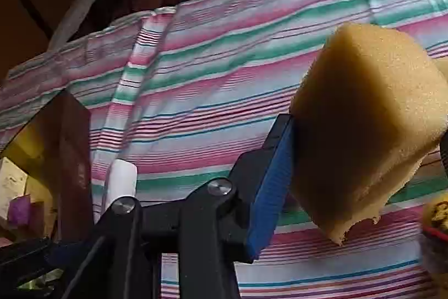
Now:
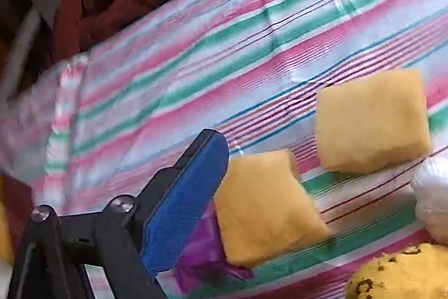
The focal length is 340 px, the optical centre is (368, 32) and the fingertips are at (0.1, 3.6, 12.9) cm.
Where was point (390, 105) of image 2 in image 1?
out of view
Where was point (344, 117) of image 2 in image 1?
[436, 83]
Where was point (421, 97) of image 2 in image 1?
out of view
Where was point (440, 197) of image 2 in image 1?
out of view
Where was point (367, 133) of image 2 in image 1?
out of view
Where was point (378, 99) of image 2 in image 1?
out of view
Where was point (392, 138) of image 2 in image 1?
out of view
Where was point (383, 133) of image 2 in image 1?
out of view
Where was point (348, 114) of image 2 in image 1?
[440, 81]
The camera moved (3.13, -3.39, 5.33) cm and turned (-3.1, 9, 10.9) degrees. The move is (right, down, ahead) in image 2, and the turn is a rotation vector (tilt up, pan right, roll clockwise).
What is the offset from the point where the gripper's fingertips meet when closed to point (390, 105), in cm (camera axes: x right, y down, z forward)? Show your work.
Same point in image 1: out of view, so can't triangulate
Depth ≈ 19.9 cm
Right of the camera = (x − centre x) × depth / focal length = (390 − 368) × 19.9 / 340 = 1.3 cm
Down from the camera = (y − centre y) × depth / focal length = (105 − 32) × 19.9 / 340 = 4.3 cm
Offset = (right, down, depth) − fingertips = (1.3, 4.3, 19.9) − (0.1, 3.6, 12.9) = (1.2, 0.7, 7.0) cm
Between the fingers? no
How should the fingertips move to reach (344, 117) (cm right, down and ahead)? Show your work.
Same point in image 1: (436, 83)
Lens distortion: small
Without the rotation = (436, 83) rotated by (3.1, -9, -10.9) degrees = (388, 55)
Disparity in y = 55 − 117 = -62 px
Pixels from centre = 55 − 32 = 23 px
Depth = (focal length × move down − pixels from centre × move ahead) / disparity = (340 × (-3.39) − 23 × 5.33) / (-62) = (-1152.6 − 122.59) / (-62) = -1275.19 / (-62) = 20.6 cm
Right of the camera = (x − centre x) × depth / focal length = (344 − 368) × 20.6 / 340 = -1.5 cm
Down from the camera = (y − centre y) × depth / focal length = (117 − 32) × 20.6 / 340 = 5.2 cm
Offset = (right, down, depth) − fingertips = (-1.5, 5.2, 20.6) − (0.1, 3.6, 12.9) = (-1.6, 1.6, 7.7) cm
Between the fingers? no
